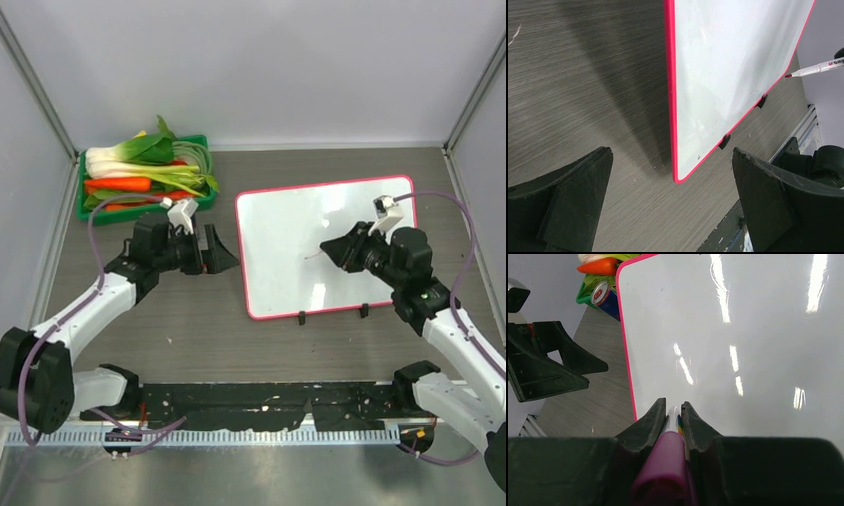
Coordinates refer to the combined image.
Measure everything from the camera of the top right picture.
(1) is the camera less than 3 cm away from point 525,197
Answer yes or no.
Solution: no
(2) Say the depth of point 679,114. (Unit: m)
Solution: 0.201 m
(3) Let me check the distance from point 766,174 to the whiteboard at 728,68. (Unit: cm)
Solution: 17.1 cm
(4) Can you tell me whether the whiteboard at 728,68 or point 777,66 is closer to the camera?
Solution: the whiteboard at 728,68
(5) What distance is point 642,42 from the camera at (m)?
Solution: 0.284 m
